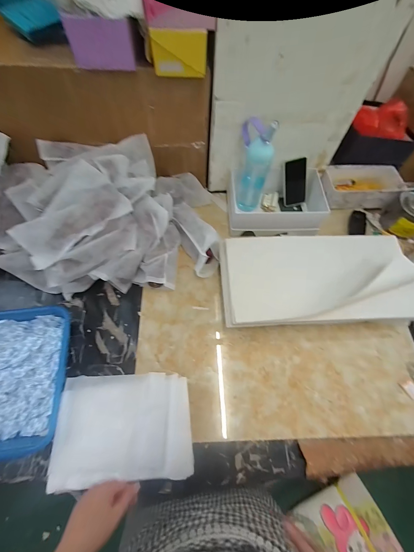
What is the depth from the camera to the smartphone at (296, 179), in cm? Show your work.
Opposite edges: (295, 159), (293, 206)
Real size parallel to the image plane ≈ 16.5 cm
Size in the image = √((295 - 293)² + (206 - 159)²) = 47 px
Focal length ≈ 240 px
Distance from the camera = focal length × real size / size in the image = 240 × 16.5 / 47 = 84.3 cm
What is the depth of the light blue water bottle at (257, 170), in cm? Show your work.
Opposite edges: (258, 119), (245, 212)
Real size parallel to the image plane ≈ 29.9 cm
Size in the image = √((258 - 245)² + (212 - 119)²) = 94 px
Distance from the camera = focal length × real size / size in the image = 240 × 29.9 / 94 = 76.3 cm
